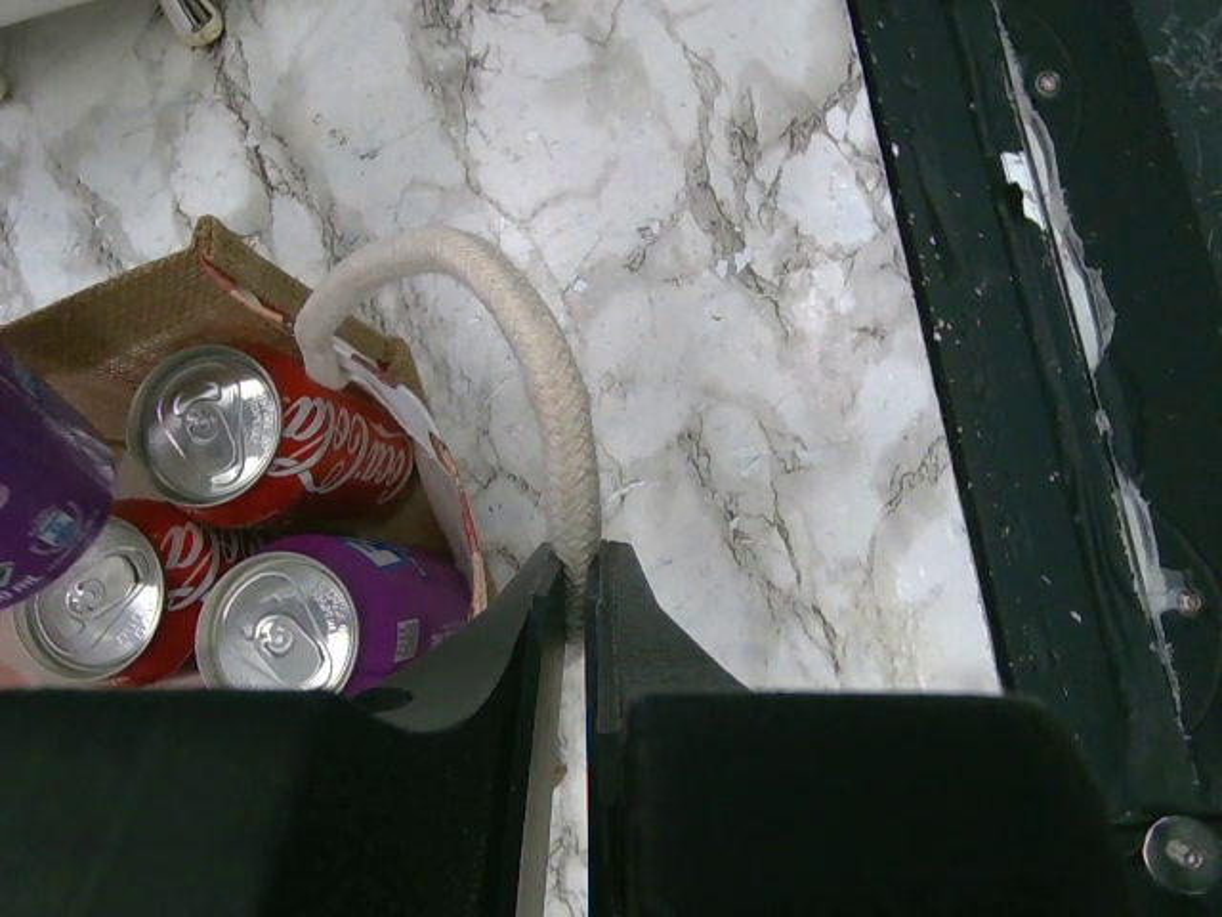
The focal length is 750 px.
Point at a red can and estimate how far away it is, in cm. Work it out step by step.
Pixel: (218, 421)
Endpoints: (271, 350), (271, 518)
Apparent size = 518 − 350 = 168 px
True size ≈ 5.7 cm
Depth = focal length × true size ÷ apparent size = 750 × 5.7 ÷ 168 = 25.4 cm
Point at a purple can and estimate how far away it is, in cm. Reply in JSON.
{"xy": [287, 623], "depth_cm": 23.4}
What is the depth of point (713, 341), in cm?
34.8
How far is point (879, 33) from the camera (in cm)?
36.0
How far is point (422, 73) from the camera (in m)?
0.381
